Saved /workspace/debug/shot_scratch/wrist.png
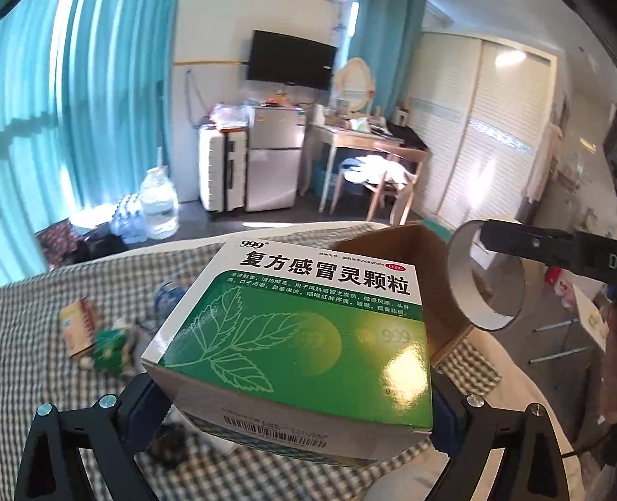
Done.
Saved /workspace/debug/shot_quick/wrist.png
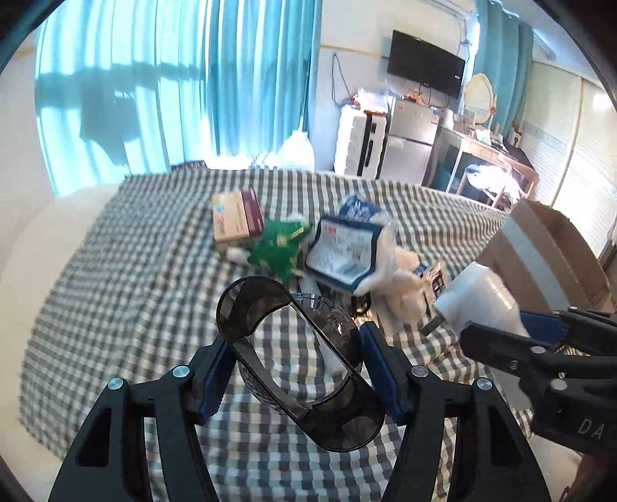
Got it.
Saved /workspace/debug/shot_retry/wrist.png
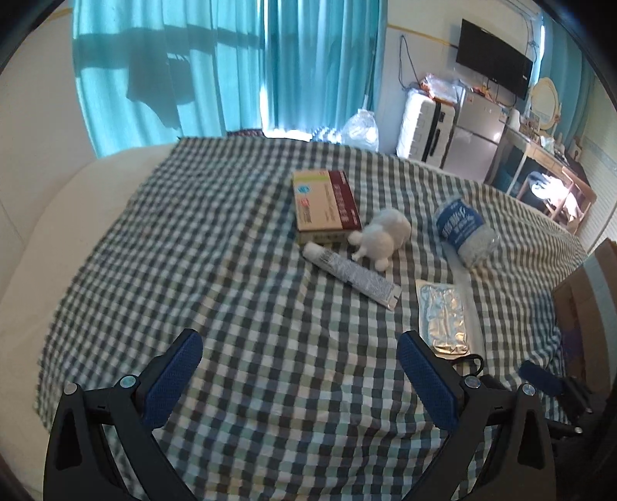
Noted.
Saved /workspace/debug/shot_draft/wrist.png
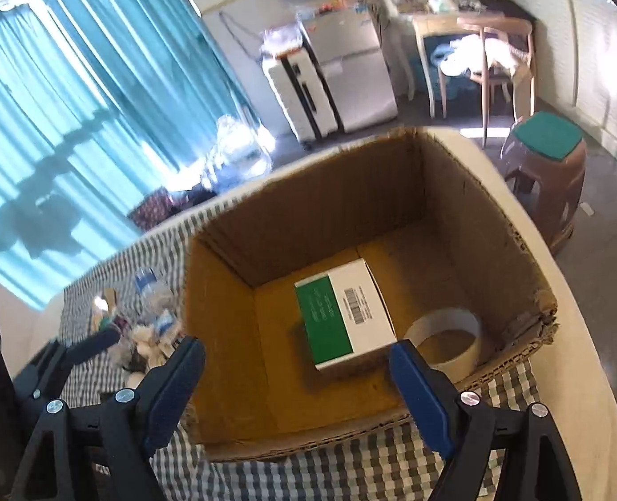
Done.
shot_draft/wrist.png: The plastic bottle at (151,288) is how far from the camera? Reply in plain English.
Measured from the camera, the plastic bottle at (151,288) is 42.5 cm away.
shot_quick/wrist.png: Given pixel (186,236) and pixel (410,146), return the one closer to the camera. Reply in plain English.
Between pixel (186,236) and pixel (410,146), the one closer to the camera is pixel (186,236).
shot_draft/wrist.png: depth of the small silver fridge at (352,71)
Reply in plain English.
The distance from the camera to the small silver fridge at (352,71) is 134.8 cm.
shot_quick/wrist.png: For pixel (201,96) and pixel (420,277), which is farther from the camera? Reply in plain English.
Given pixel (201,96) and pixel (420,277), the farther one from the lens is pixel (201,96).
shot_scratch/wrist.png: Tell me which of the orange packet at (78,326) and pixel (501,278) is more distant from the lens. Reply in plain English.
Out of the orange packet at (78,326) and pixel (501,278), the one further from the camera is pixel (501,278).
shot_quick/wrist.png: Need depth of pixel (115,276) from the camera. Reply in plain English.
Relative to the camera, pixel (115,276) sits at a depth of 28.3 cm.
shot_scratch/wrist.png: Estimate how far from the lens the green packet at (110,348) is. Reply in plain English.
The green packet at (110,348) sits 27.5 cm from the camera.
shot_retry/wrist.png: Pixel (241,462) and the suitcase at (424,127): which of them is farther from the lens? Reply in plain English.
Of pixel (241,462) and the suitcase at (424,127), the more distant from the viewpoint is the suitcase at (424,127).
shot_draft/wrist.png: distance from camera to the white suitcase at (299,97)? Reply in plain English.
In camera coordinates, the white suitcase at (299,97) has a depth of 144.6 cm.
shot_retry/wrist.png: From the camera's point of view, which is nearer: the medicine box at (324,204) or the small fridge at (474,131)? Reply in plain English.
Of the medicine box at (324,204) and the small fridge at (474,131), the lower depth value goes to the medicine box.
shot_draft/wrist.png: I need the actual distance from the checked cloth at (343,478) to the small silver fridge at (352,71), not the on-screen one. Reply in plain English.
In the real scene, the checked cloth at (343,478) and the small silver fridge at (352,71) are separated by 173.5 cm, point to point.
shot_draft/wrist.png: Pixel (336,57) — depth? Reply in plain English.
Pixel (336,57) is at a depth of 127.9 cm.
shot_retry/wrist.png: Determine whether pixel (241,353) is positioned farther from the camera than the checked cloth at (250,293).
No
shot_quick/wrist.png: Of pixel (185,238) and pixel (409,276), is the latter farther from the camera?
No
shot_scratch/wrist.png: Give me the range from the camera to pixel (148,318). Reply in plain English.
Judging by eye, pixel (148,318) is 38.1 cm from the camera.
